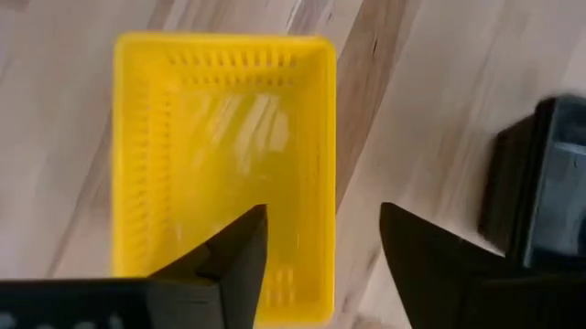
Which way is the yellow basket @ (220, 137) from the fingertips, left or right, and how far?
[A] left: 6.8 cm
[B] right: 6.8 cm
A
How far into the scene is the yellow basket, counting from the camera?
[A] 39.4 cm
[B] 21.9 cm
B
